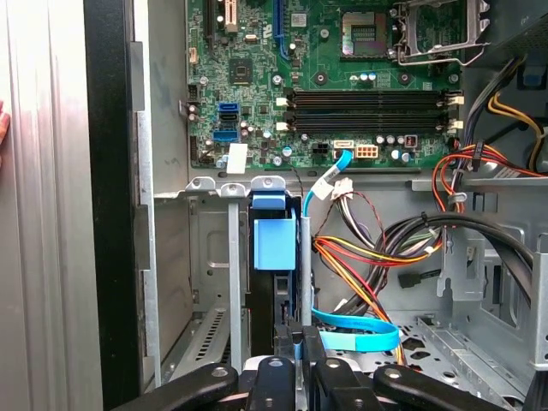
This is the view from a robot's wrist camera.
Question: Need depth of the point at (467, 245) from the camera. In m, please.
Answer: 0.269 m, roughly.

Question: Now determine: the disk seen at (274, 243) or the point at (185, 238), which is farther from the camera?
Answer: The point at (185, 238) is deeper.

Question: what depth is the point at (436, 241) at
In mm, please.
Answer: Approximately 275 mm.

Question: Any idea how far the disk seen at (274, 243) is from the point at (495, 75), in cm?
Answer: About 27.9 cm.

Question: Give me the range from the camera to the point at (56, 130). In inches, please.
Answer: The point at (56, 130) sits about 12.9 in away.

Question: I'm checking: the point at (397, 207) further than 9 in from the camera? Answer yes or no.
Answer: yes

